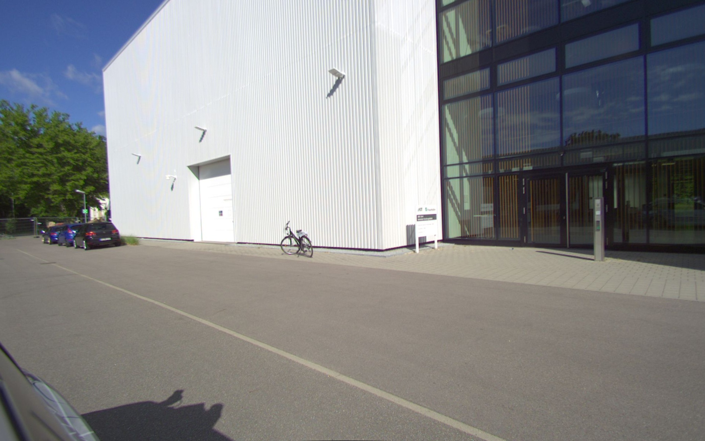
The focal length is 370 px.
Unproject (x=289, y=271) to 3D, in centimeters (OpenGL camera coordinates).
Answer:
(-149, -133, -957)

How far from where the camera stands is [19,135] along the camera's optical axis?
41.3 meters

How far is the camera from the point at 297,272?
933 centimetres

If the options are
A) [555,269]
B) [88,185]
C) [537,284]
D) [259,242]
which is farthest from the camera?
[88,185]

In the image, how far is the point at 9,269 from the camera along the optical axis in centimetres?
1309

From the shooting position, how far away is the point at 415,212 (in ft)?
43.1

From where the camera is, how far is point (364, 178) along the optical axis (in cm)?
1214

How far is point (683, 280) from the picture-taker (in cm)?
628

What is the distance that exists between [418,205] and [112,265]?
37.4 feet

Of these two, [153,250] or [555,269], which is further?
[153,250]

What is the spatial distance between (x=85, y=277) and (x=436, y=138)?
41.4 ft

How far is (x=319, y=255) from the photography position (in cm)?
1235

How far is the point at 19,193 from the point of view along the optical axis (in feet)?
142

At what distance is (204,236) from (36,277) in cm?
1079

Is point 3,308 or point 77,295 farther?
point 77,295

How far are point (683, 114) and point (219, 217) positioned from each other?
63.7 feet

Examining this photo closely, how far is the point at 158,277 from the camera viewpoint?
9.89 metres

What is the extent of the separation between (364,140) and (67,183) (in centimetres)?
4707

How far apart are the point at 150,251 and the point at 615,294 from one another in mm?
18514

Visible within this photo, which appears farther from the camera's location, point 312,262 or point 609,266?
point 312,262

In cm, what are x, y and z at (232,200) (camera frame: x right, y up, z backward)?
(-564, 90, -1800)

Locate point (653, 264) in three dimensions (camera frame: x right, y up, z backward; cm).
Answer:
(675, -96, -808)

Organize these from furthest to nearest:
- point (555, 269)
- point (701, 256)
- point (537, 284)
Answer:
point (701, 256) → point (555, 269) → point (537, 284)
